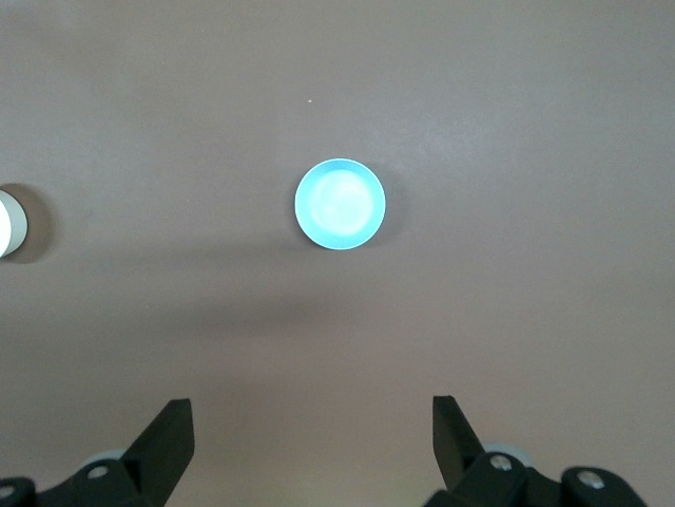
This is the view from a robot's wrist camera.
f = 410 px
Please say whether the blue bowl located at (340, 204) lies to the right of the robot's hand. yes
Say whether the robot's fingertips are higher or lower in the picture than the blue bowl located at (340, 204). The robot's fingertips are lower in the picture.
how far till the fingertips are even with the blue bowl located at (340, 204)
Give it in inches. The along-axis distance from the fingertips to the blue bowl located at (340, 204) works out to 16.7 inches.
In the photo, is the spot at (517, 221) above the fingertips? Yes.
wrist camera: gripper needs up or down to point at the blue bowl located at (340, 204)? In the camera picture, the jaws need to travel toward the blue bowl located at (340, 204) by going up.
